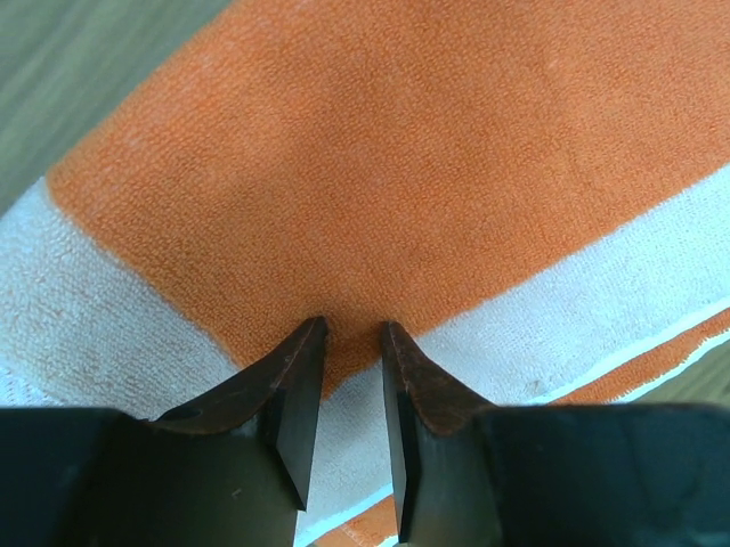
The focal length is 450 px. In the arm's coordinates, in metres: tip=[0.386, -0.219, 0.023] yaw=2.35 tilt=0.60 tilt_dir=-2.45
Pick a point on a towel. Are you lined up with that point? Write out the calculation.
Towel: at (495, 176)
Spot straight below the gripper: (350, 326)
Offset right in the picture ≈ 0.046 m
Offset up in the picture ≈ 0.050 m
Picture right, in the arm's axes = (cos(yaw), sin(yaw)) = (cos(2.35), sin(2.35)) = (-0.703, 0.711)
Picture up, in the arm's axes = (-sin(yaw), cos(yaw)) = (-0.711, -0.703)
Move = offset right * picture right + offset up * picture up = 0.046 * (-0.703, 0.711) + 0.050 * (-0.711, -0.703) = (-0.068, -0.002) m
New position = tip + move = (0.386, -0.219) + (-0.068, -0.002) = (0.318, -0.221) m
Length of the move = sqrt((-0.068)^2 + (-0.002)^2) = 0.068 m
Lined up (within 0.02 m)? 0.068 >= 0.02, so no
